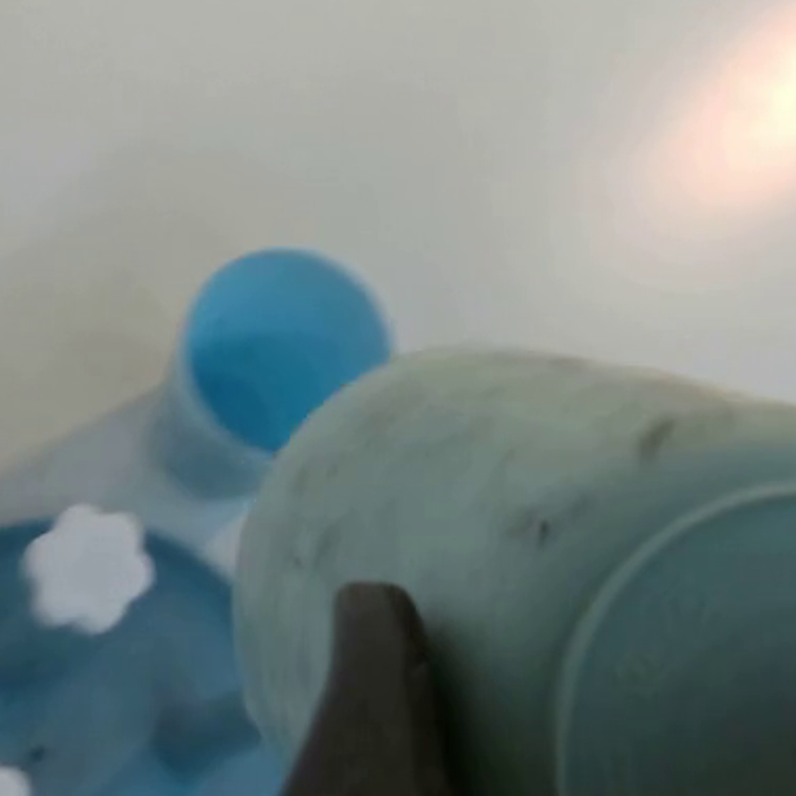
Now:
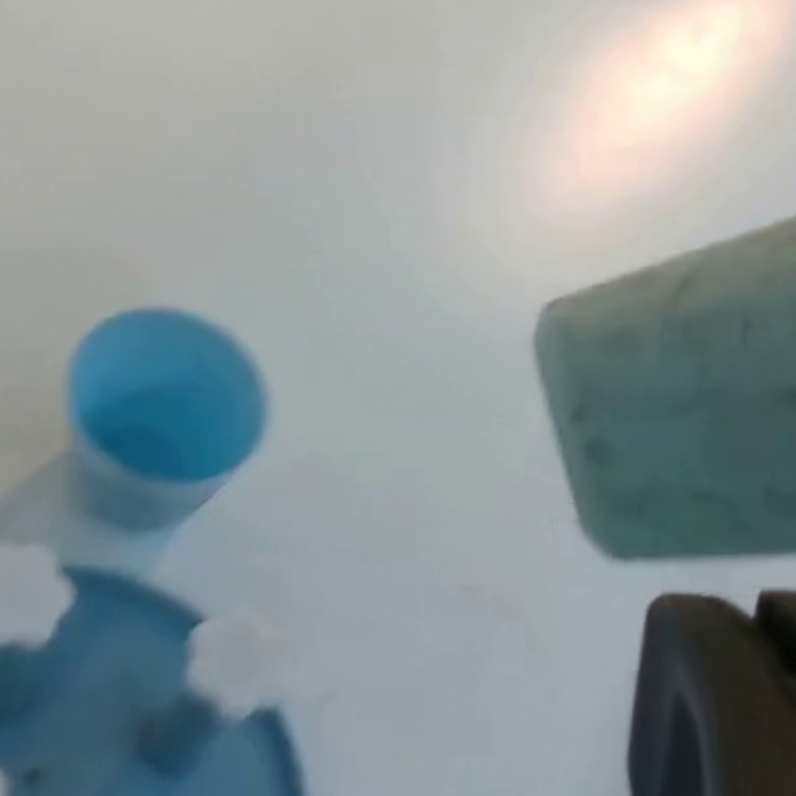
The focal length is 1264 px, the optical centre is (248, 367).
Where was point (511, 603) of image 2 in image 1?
hidden
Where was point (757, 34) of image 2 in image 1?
out of view
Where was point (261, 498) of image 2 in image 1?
hidden
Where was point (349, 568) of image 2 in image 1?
hidden
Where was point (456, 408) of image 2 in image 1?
hidden
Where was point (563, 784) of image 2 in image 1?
out of view
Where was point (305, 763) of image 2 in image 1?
hidden
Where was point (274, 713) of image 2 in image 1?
hidden
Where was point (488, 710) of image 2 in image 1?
hidden
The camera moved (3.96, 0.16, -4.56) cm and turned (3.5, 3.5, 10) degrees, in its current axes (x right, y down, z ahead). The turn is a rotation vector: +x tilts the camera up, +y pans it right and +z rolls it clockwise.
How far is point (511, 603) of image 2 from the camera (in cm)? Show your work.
Same point in image 1: hidden, so can't triangulate
Depth ≈ 58.4 cm
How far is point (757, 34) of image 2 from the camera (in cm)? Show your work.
Same point in image 1: out of view, so can't triangulate
Depth ≈ 84.2 cm
